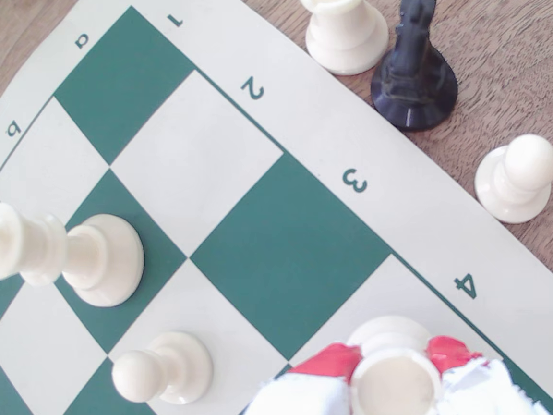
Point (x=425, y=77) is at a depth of 0.12 metres.
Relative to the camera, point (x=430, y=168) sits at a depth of 0.14 metres.
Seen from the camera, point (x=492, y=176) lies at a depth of 0.13 metres.
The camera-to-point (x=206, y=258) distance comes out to 0.15 metres.
